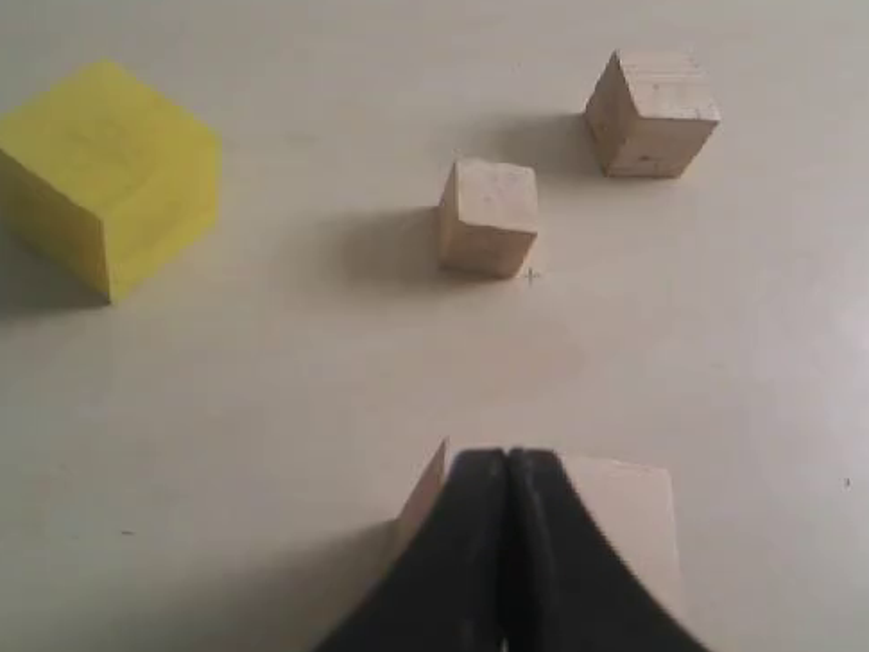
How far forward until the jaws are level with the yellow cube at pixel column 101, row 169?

22.0cm.

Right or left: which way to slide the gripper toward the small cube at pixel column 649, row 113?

Right.

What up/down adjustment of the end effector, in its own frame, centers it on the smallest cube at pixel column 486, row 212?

Down: 3.5cm.

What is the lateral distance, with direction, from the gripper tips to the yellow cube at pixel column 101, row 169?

Left: 15.1cm.

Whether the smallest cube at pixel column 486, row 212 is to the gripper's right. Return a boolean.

False

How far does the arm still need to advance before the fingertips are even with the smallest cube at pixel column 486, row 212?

26.9cm.

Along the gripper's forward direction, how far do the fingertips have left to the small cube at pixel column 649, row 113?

35.3cm.

